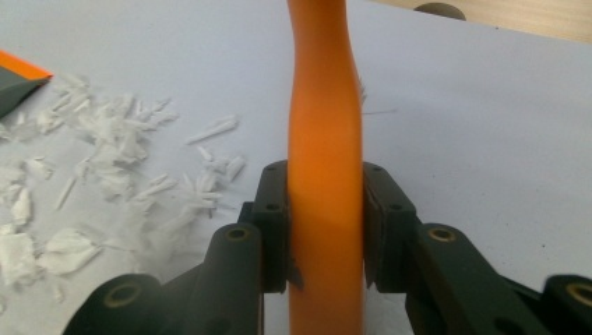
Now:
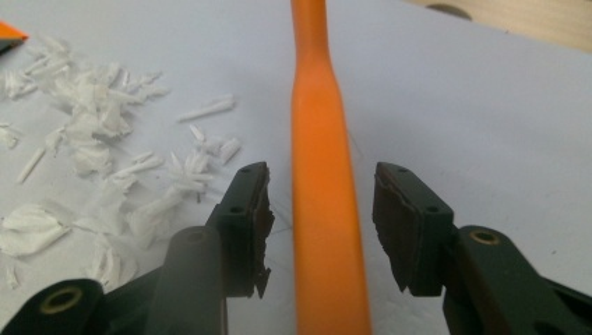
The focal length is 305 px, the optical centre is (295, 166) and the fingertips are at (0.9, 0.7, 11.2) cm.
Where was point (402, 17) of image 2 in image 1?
[393, 22]
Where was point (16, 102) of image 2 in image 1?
[47, 137]
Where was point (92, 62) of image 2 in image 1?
[109, 94]
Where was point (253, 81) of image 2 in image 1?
[253, 100]
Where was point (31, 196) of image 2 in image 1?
[67, 220]
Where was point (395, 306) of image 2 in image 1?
[392, 303]
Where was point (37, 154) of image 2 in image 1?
[68, 183]
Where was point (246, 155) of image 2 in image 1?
[250, 171]
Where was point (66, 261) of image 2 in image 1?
[101, 277]
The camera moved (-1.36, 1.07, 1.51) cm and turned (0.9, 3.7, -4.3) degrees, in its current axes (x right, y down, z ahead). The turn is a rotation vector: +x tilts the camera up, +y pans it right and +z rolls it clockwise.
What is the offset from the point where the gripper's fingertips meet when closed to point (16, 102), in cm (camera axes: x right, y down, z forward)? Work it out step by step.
Same point in image 1: (47, 137)
Lens distortion: small
Without the rotation = (47, 137) rotated by (-0.9, -3.7, 4.3) degrees = (16, 120)
Shift in y = 120 − 102 = 18 px
Pixels from centre = 120 − 166 = -46 px
Depth = (focal length × move down − pixels from centre × move ahead) ÷ shift = (305 × 1.07 − (-46) × 1.51) ÷ 18 = (326.35 − (-69.46)) ÷ 18 = 395.81 ÷ 18 = 22.0 cm
Right of the camera ≈ -20.4 cm
Down from the camera ≈ -4.7 cm
Offset = (right, down, depth) − fingertips = (-20.4, -4.7, 22.0) − (0.9, 0.7, 11.2) = (-21.3, -5.4, 10.8) cm
If I closed now, would that point be between the fingertips? no
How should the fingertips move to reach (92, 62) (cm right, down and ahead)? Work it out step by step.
Same point in image 1: (109, 94)
Lens distortion: small
Without the rotation = (109, 94) rotated by (-0.9, -3.7, 4.3) degrees = (88, 81)
Shift in y = 81 − 62 = 19 px
Pixels from centre = 81 − 166 = -85 px
Depth = (focal length × move down − pixels from centre × move ahead) ÷ shift = (305 × 1.07 − (-85) × 1.51) ÷ 19 = (326.35 − (-128.35)) ÷ 19 = 454.7 ÷ 19 = 23.9 cm
Right of the camera ≈ -16.1 cm
Down from the camera ≈ -8.3 cm
Offset = (right, down, depth) − fingertips = (-16.1, -8.3, 23.9) − (0.9, 0.7, 11.2) = (-17.0, -9.0, 12.7) cm
If I closed now, would that point be between the fingertips? no
